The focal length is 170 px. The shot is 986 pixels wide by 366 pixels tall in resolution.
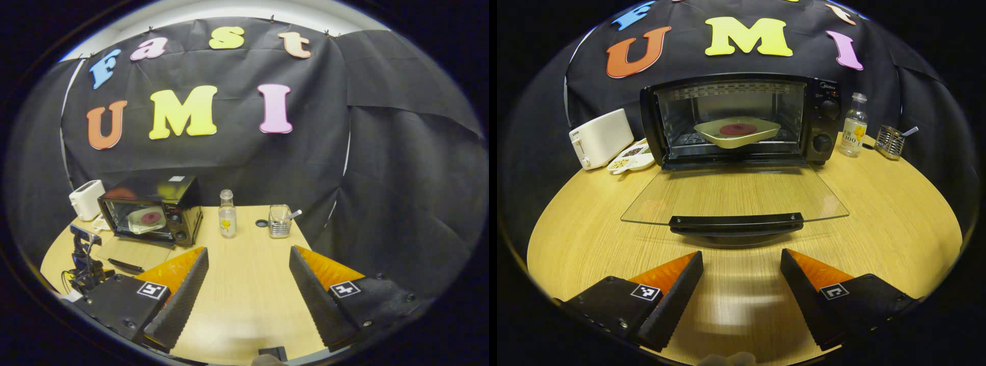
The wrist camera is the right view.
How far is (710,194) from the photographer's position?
24.0 centimetres

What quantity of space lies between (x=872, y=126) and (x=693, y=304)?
3.107 ft

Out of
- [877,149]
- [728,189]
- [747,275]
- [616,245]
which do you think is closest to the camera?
[747,275]

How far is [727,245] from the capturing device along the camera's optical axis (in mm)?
164

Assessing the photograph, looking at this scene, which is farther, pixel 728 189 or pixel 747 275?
pixel 728 189

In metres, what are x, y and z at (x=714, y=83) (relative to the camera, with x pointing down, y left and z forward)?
(-0.165, 0.039, 0.194)

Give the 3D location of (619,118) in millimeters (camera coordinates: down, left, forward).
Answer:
(-239, 394, 376)

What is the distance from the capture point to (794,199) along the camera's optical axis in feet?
0.722

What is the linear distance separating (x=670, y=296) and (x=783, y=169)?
268mm

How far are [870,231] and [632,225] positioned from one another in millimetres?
328

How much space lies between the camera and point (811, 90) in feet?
0.617

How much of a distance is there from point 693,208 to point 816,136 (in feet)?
0.753

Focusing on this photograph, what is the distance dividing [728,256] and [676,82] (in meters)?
0.271

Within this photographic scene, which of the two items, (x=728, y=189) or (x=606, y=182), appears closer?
(x=728, y=189)

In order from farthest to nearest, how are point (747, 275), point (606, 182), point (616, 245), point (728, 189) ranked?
point (606, 182) > point (728, 189) > point (616, 245) > point (747, 275)

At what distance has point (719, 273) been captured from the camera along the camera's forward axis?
0.136 m

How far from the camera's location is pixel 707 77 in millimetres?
182

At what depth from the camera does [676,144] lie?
0.938 feet

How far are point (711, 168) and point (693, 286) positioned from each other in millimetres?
228

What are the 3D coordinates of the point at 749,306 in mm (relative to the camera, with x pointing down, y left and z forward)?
(124, -7, 105)

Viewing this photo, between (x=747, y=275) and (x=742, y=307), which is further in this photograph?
(x=747, y=275)

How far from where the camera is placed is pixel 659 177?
0.937 feet

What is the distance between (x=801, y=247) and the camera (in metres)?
0.158
